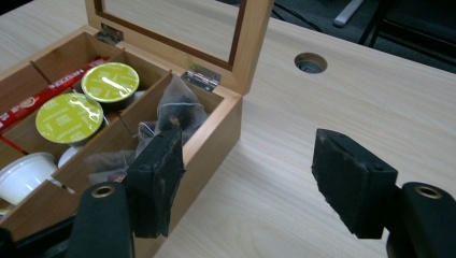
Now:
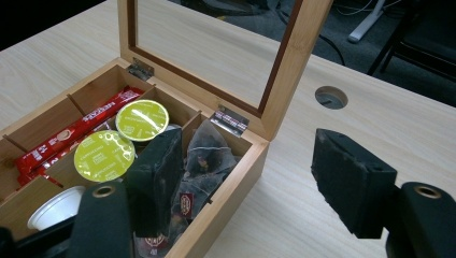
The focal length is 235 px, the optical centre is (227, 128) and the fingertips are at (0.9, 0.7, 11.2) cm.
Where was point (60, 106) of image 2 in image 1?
[23, 74]
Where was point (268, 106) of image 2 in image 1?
[237, 57]
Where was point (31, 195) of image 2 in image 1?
out of view
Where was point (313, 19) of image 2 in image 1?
out of view
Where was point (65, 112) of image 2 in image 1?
[28, 80]
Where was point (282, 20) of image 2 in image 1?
out of view
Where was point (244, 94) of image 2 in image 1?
[214, 48]
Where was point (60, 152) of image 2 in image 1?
[24, 118]
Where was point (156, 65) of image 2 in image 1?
[124, 28]
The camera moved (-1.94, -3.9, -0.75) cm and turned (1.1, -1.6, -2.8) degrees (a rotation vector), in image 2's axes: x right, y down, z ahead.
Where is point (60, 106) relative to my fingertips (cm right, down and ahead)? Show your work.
In image 1: (23, 74)
Lens distortion: small
Without the rotation = (23, 74) rotated by (-1.1, 1.6, 2.8) degrees = (38, 70)
Disparity in y = 70 − 106 = -36 px
Pixels from centre = 70 − 128 = -58 px
Depth = (focal length × move down − pixels from centre × move ahead) ÷ disparity = (235 × (-3.9) − (-58) × (-0.75)) ÷ (-36) = (-916.5 − 43.5) ÷ (-36) = -960 ÷ (-36) = 26.7 cm
Right of the camera ≈ -19.2 cm
Down from the camera ≈ -2.5 cm
From the fingertips = (right, down, depth) − fingertips = (-19.2, -2.5, 26.7) − (0.9, 0.7, 11.2) = (-20.1, -3.2, 15.5) cm
Would closing now pinch that exact spot? no
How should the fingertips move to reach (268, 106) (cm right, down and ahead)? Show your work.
In image 1: (237, 57)
Lens distortion: small
Without the rotation = (237, 57) rotated by (-1.1, 1.6, 2.8) degrees = (247, 63)
Disparity in y = 63 − 106 = -43 px
Pixels from centre = 63 − 128 = -65 px
Depth = (focal length × move down − pixels from centre × move ahead) ÷ disparity = (235 × (-3.9) − (-65) × (-0.75)) ÷ (-43) = (-916.5 − 48.75) ÷ (-43) = -965.25 ÷ (-43) = 22.4 cm
Right of the camera = (x − centre x) × depth ÷ focal length = (268 − 227) × 22.4 ÷ 235 = 3.9 cm
Down from the camera = (y − centre y) × depth ÷ focal length = (106 − 128) × 22.4 ÷ 235 = -2.1 cm
From the fingertips = (right, down, depth) − fingertips = (3.9, -2.1, 22.4) − (0.9, 0.7, 11.2) = (3.0, -2.8, 11.2) cm
Would closing now pinch that exact spot? no
